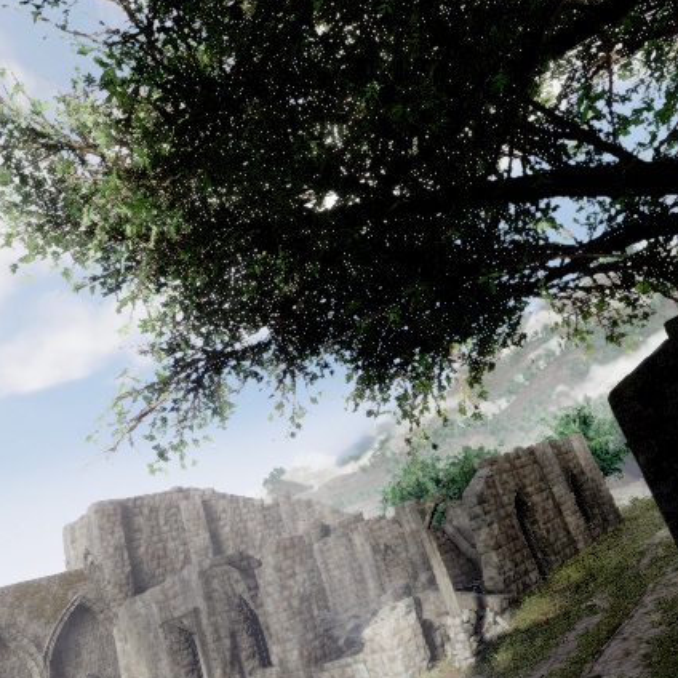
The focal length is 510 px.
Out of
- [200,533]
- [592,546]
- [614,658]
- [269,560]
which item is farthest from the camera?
[200,533]

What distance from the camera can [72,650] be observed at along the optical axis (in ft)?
86.2

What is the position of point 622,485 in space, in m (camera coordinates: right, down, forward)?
(43.07, 22.56, 71.45)

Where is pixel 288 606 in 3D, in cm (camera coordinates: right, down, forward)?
(-174, 973, 1789)

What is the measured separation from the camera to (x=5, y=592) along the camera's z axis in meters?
25.7

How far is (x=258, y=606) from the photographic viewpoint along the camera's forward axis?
19699 millimetres

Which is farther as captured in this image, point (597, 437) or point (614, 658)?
point (597, 437)

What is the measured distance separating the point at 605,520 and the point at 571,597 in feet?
43.1

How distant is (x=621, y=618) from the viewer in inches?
457

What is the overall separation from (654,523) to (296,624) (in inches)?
720

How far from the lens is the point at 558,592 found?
1777 cm

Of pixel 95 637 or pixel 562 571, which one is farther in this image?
pixel 95 637

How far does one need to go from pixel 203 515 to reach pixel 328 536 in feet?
30.7

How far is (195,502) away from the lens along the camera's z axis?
112ft

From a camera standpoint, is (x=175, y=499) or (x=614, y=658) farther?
(x=175, y=499)

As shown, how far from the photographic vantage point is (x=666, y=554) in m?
16.5

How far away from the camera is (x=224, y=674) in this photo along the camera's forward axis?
67.0ft

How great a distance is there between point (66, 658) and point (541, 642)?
24.4 m

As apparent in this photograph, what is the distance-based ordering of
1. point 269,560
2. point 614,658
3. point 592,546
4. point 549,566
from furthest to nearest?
point 592,546 > point 549,566 > point 269,560 > point 614,658

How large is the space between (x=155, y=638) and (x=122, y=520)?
28.2 feet

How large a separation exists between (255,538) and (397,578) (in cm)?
1035

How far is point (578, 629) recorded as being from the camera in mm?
12400

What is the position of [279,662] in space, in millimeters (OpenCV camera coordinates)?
(-2104, 11815, 17875)
